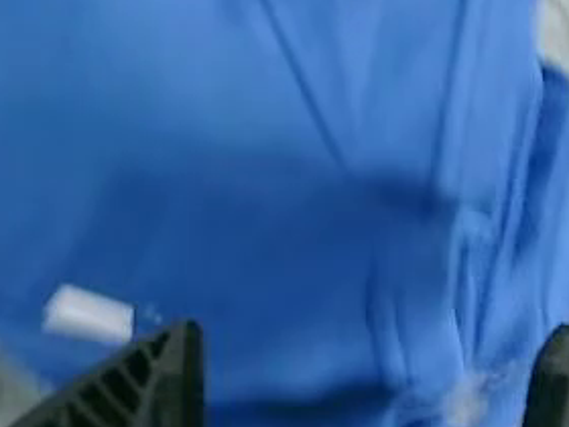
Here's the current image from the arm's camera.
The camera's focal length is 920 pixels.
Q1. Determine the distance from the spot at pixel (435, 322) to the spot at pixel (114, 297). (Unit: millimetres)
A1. Approximately 67 millimetres.

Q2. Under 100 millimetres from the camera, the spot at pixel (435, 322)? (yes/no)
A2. no

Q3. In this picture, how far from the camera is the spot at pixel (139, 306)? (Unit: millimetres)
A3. 194 millimetres from the camera.

